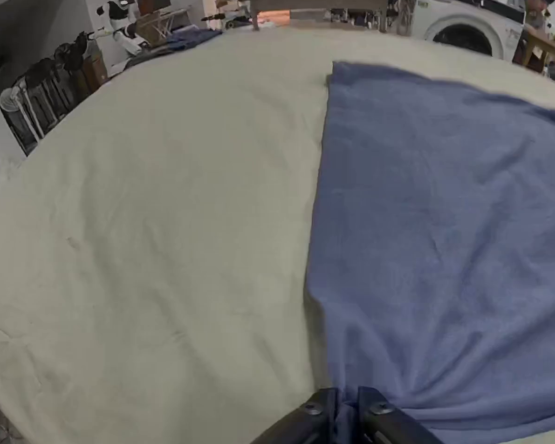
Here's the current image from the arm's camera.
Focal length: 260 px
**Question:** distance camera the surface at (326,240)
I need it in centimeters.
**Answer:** roughly 18.8 centimeters

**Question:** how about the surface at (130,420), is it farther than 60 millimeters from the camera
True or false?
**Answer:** true

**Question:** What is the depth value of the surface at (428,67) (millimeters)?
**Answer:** roughly 417 millimeters

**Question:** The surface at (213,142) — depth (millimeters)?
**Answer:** roughly 272 millimeters

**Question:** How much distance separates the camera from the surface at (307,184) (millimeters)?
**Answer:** roughly 216 millimeters

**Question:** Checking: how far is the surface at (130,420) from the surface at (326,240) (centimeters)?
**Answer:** roughly 20.6 centimeters

